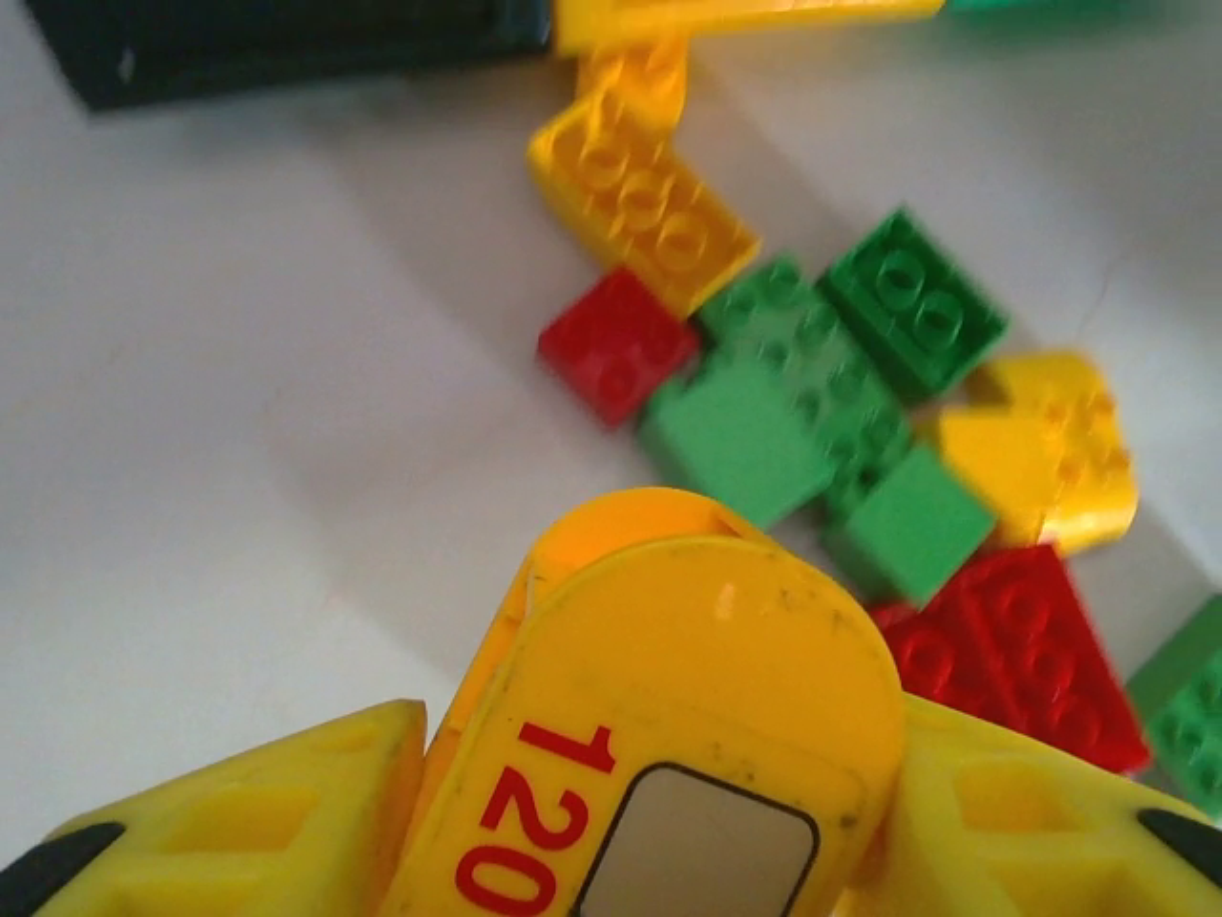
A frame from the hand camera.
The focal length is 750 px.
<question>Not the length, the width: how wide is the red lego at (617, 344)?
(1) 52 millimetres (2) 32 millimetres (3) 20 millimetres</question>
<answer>(2) 32 millimetres</answer>
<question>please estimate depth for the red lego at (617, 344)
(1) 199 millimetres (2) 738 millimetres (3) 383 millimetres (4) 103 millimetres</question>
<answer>(1) 199 millimetres</answer>
